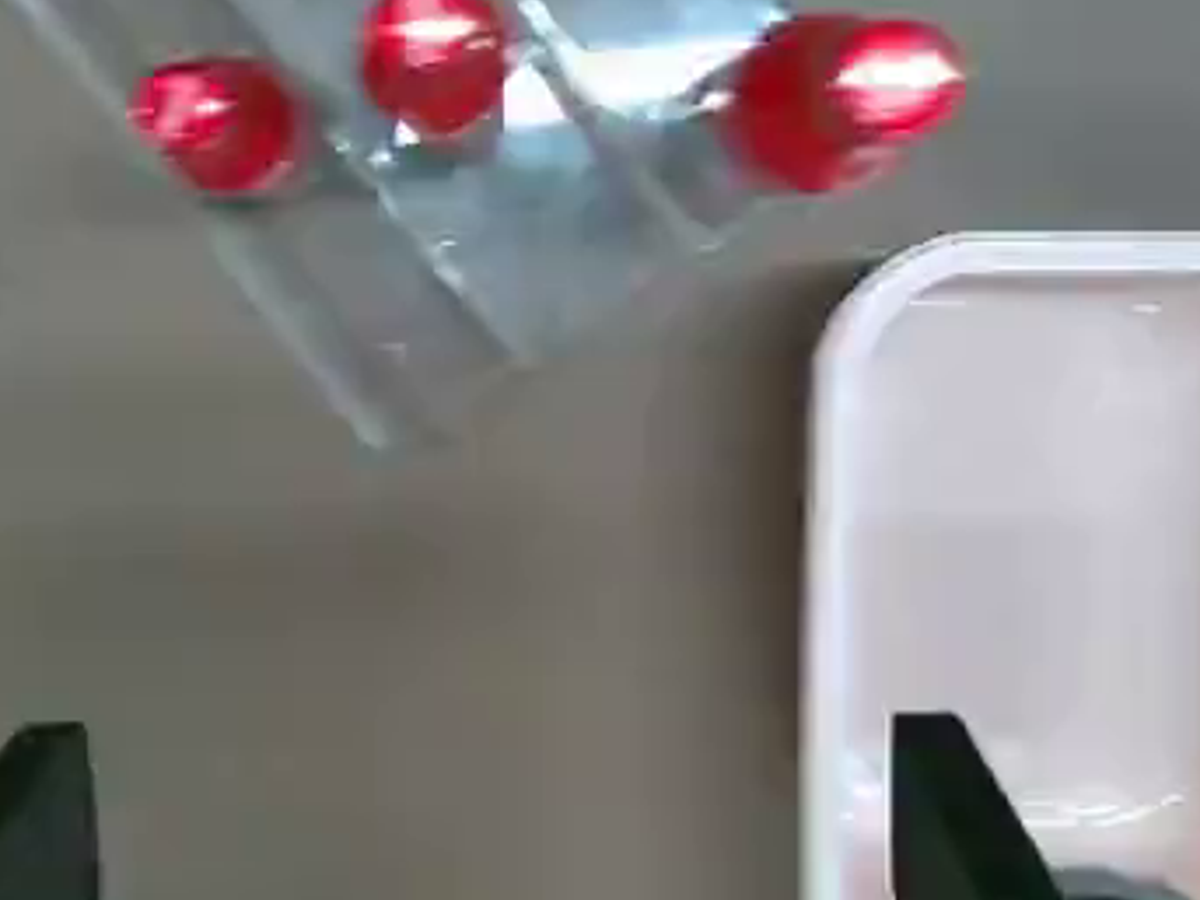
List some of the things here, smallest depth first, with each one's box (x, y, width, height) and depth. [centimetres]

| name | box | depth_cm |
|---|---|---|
| red capped bottle | [721, 14, 248, 179] | 32.1 |
| red capped bottle | [126, 56, 182, 144] | 43.3 |

